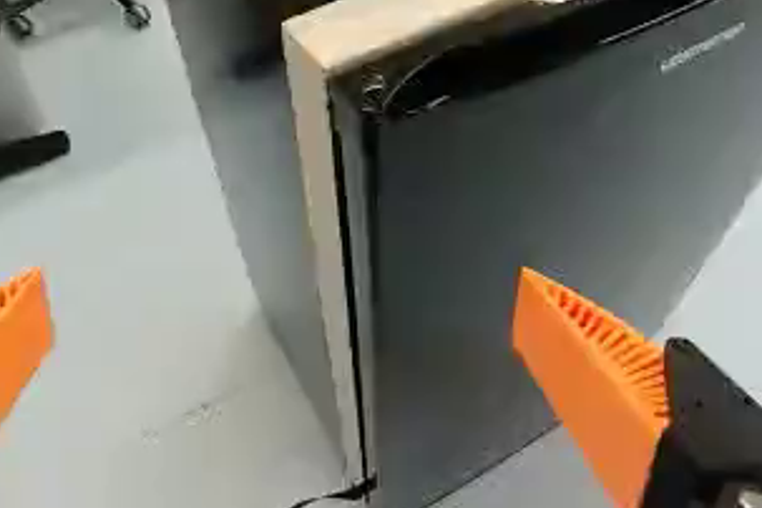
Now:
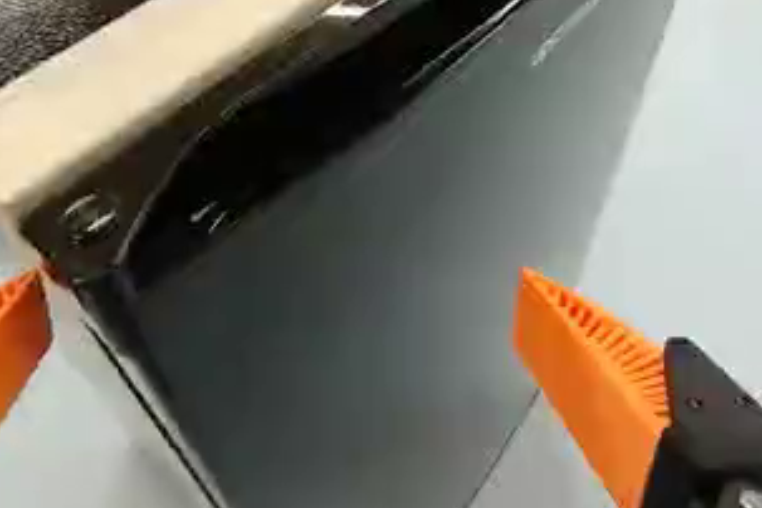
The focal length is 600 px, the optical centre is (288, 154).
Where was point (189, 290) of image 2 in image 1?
[406, 138]
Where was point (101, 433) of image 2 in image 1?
[239, 296]
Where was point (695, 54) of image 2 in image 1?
out of view
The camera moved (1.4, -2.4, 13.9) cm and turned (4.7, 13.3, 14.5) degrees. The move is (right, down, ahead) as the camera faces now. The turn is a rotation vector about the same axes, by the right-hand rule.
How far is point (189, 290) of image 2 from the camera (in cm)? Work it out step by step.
Match in image 1: (406, 138)
Lens distortion: small
Without the rotation = (406, 138) rotated by (-4.7, -13.3, -14.5) degrees = (265, 176)
Shift in y = 176 − 290 = -114 px
Pixels from centre = 176 − 154 = 22 px
Depth = (focal length × move down − pixels from centre × move ahead) / shift = (600 × (-2.4) − 22 × 13.9) / (-114) = (-1440 − 305.8) / (-114) = -1745.8 / (-114) = 15.3 cm
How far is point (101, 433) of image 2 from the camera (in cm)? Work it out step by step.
Match in image 1: (239, 296)
Lens distortion: small
Without the rotation = (239, 296) rotated by (-4.7, -13.3, -14.5) degrees = (139, 382)
Shift in y = 382 − 433 = -51 px
Pixels from centre = 382 − 154 = 228 px
Depth = (focal length × move down − pixels from centre × move ahead) / shift = (600 × (-2.4) − 228 × 13.9) / (-51) = (-1440 − 3169.2) / (-51) = -4609.2 / (-51) = 90.4 cm
